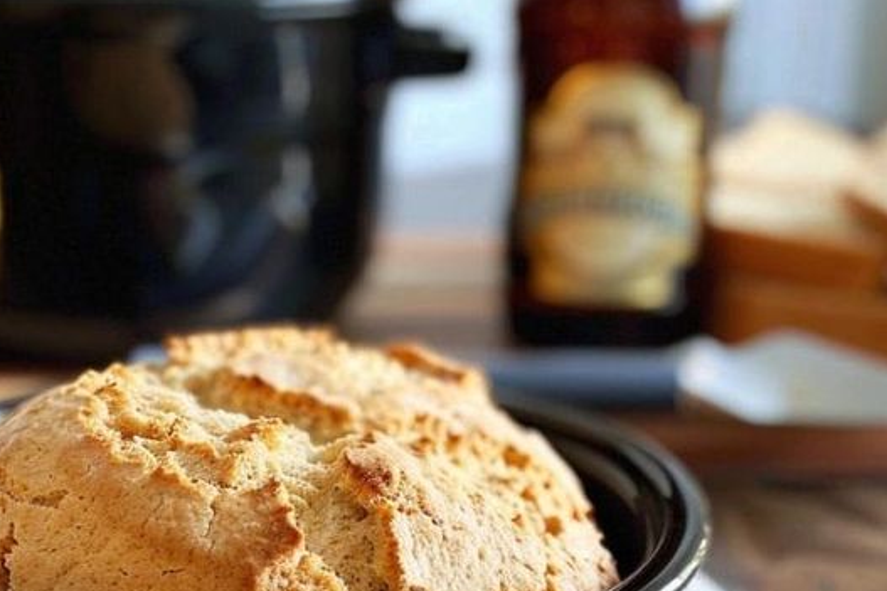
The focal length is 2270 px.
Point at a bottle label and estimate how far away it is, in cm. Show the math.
Pixel: (611, 189)
Endpoints: (601, 305), (620, 64)
Size in the image = sqrt((620 - 601)**2 + (305 - 64)**2) = 242 px
True size ~ 7.9 cm
Distance = focal length * true size / size in the image = 2270 * 7.9 / 242 = 74.1 cm
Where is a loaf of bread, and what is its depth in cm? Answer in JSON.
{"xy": [268, 509], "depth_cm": 43.9}
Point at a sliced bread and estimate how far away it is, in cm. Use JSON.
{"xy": [864, 320], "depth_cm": 75.5}
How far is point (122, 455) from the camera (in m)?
0.446
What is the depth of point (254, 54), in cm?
67.3
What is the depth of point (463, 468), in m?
0.469
